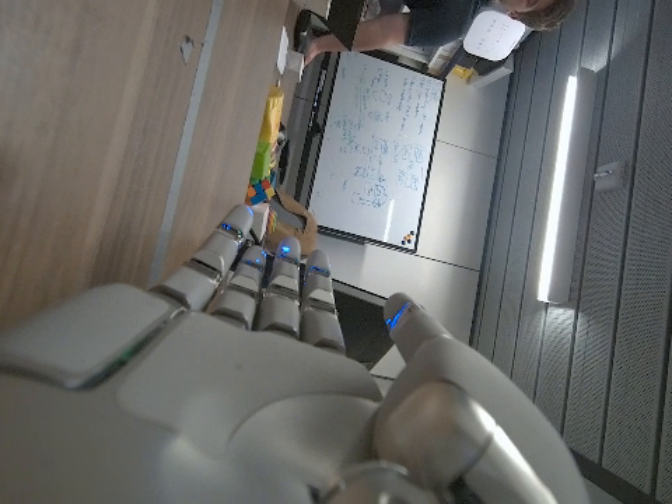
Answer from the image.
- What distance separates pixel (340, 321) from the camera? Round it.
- 82 cm
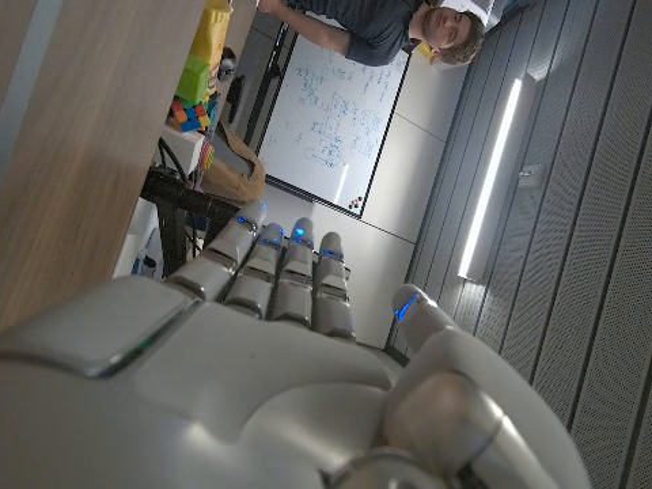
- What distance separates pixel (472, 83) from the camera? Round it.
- 243 cm
